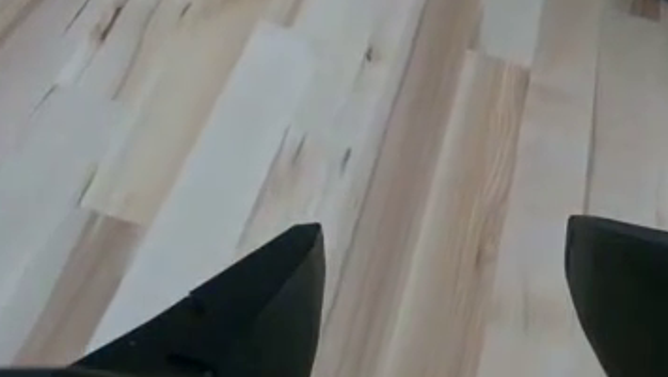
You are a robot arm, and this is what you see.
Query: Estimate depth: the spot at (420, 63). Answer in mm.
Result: 387 mm
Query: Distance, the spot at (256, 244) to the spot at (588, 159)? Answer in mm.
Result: 204 mm
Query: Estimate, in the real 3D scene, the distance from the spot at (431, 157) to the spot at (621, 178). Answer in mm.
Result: 117 mm
